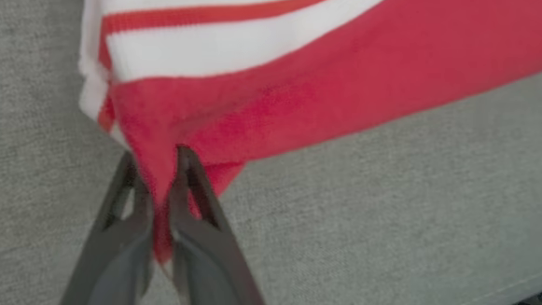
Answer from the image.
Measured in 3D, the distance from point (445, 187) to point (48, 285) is 143 mm.
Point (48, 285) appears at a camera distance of 123 mm.
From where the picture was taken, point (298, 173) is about 158 mm away.
